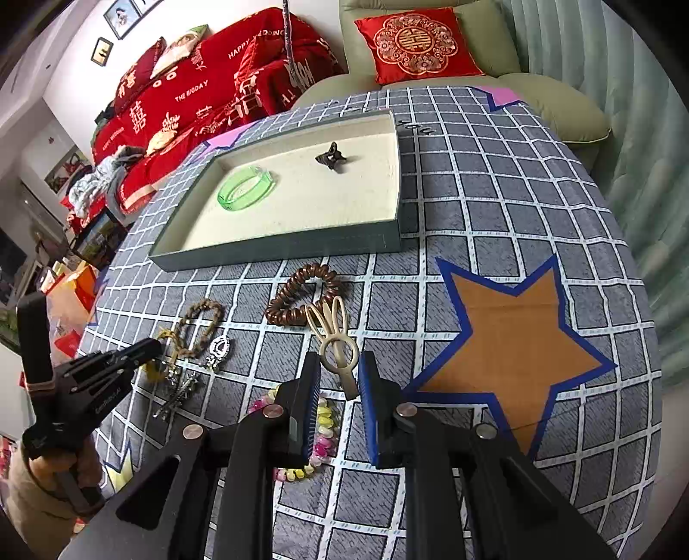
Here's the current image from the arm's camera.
In this photo, of the cream rabbit-ear clip at (334,340) and the checked tabletop at (495,207), the more distant one is the checked tabletop.
As far as I can tell, pixel (230,136) is 19.5 inches from the camera.
Of pixel (545,296) and pixel (218,325), the camera is farther from pixel (218,325).
